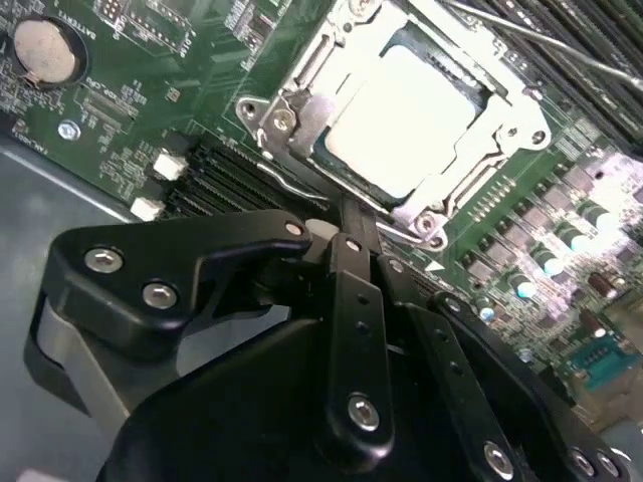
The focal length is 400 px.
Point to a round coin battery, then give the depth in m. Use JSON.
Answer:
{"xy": [42, 51], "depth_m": 0.135}

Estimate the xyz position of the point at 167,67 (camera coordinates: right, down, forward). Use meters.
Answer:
(-0.055, -0.062, 0.142)

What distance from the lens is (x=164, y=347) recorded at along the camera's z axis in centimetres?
6.9

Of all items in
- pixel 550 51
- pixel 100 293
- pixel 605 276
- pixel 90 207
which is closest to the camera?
pixel 100 293

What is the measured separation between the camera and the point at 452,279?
18.4 centimetres

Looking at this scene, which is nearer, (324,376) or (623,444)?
(324,376)

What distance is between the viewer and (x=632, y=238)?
0.565 ft

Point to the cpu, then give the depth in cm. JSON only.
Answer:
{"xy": [402, 122], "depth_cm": 14.2}

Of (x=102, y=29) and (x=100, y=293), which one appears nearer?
(x=100, y=293)

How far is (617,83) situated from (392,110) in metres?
0.082

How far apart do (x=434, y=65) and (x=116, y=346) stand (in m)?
0.127

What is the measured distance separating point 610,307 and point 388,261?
0.135 metres

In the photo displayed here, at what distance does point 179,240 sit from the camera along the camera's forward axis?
0.086 metres

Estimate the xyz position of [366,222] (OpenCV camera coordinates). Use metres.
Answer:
(0.017, -0.006, 0.146)

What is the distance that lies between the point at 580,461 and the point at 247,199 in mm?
133

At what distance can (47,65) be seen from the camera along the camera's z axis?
13.7 cm

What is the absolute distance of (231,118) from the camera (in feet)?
0.495

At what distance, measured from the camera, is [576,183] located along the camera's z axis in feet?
0.503

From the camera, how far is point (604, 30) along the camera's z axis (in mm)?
133
